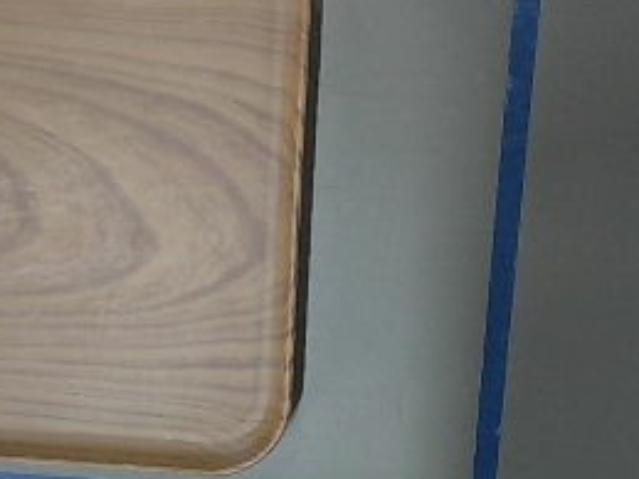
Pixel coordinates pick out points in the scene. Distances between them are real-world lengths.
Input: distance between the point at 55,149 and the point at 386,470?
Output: It's about 7.4 inches.
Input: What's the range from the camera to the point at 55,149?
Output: I'd estimate 17.9 inches.
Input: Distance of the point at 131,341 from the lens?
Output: The point at 131,341 sits about 18.5 inches away.
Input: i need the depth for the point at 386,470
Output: Maybe 18.8 inches.
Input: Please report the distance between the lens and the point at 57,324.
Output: Approximately 18.5 inches.
